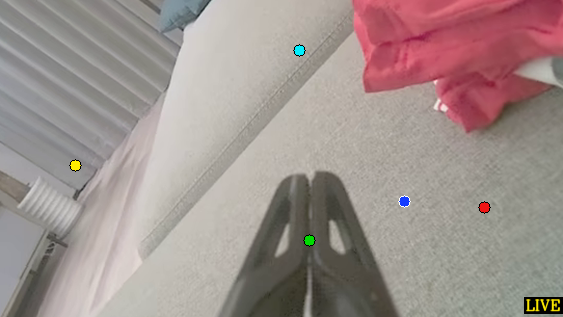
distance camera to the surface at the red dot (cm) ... 20.2
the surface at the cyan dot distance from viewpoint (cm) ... 66.1
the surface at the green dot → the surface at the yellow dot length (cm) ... 459.7
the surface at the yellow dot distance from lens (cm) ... 434.8
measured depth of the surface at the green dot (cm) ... 8.4
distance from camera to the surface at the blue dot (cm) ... 23.9
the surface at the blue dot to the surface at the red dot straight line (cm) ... 4.4
